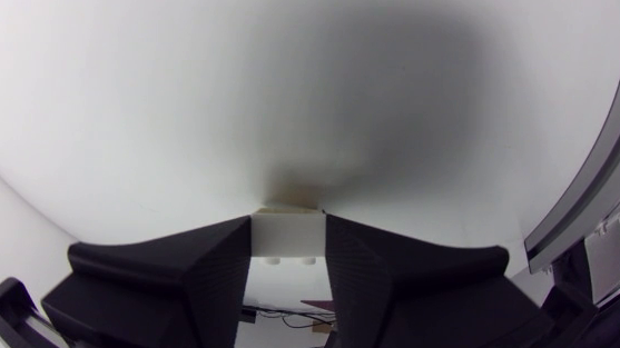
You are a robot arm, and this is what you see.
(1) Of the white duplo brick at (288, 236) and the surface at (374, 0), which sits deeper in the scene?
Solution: white duplo brick at (288, 236)
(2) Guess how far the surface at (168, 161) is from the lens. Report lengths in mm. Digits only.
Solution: 107
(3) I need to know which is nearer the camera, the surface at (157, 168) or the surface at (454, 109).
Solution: surface at (454, 109)
